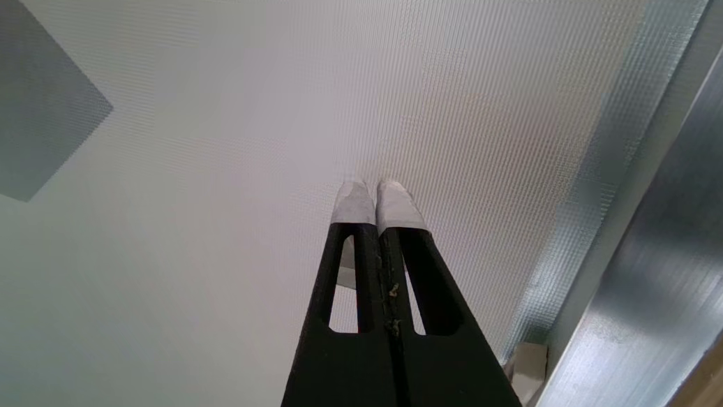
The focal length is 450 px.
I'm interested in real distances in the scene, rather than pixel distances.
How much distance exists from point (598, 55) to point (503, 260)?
79mm

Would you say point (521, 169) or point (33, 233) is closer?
point (521, 169)

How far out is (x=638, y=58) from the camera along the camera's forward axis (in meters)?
0.142

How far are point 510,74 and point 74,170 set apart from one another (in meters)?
0.209

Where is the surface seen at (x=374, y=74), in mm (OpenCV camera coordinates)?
(4, -47, 165)

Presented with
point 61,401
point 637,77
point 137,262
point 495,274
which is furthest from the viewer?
point 61,401

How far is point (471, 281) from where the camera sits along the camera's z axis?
186 millimetres

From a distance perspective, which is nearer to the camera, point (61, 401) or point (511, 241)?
point (511, 241)

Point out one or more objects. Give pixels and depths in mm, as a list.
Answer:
- door (278, 98): 178 mm

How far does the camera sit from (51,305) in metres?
0.271

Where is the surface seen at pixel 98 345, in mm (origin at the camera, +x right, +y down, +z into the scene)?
(-169, 91, 274)

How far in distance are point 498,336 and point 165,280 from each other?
16.9cm

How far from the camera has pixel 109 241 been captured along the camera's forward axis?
234 mm

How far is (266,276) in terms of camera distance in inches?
8.42

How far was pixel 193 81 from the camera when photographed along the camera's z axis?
0.184m

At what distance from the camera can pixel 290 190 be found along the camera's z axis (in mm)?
192

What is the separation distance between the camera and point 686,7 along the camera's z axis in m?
0.134

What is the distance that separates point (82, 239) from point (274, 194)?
0.418 feet
